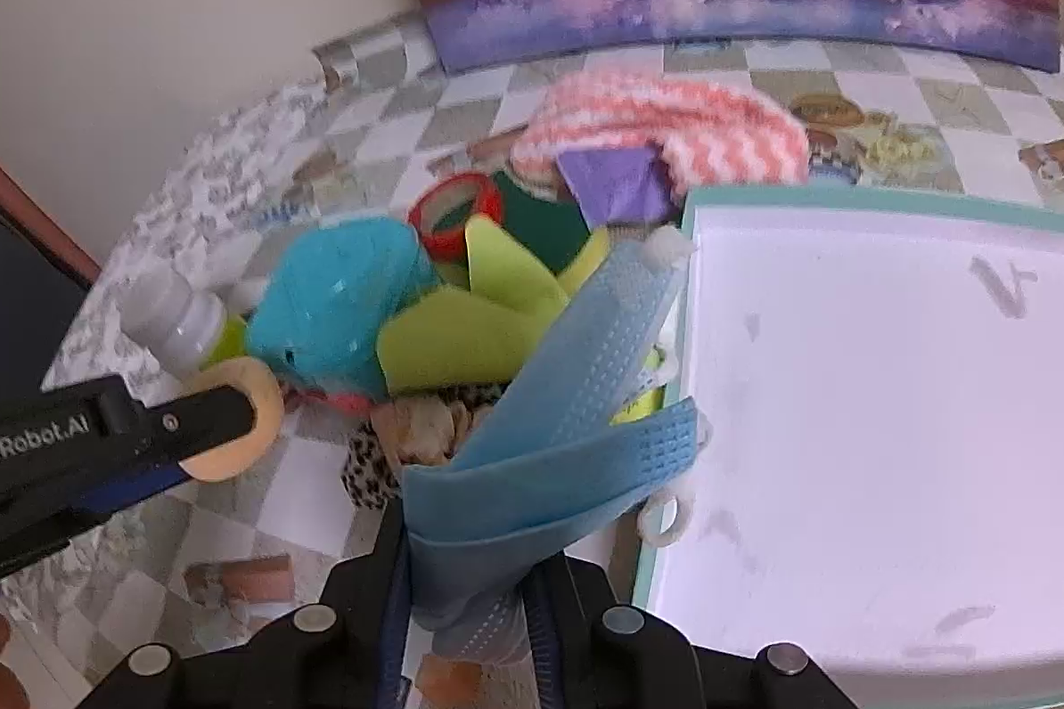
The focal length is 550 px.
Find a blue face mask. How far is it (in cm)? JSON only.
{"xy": [542, 473], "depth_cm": 9.2}
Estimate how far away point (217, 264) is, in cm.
47.1
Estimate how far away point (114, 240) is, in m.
1.22
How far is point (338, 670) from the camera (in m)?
0.07
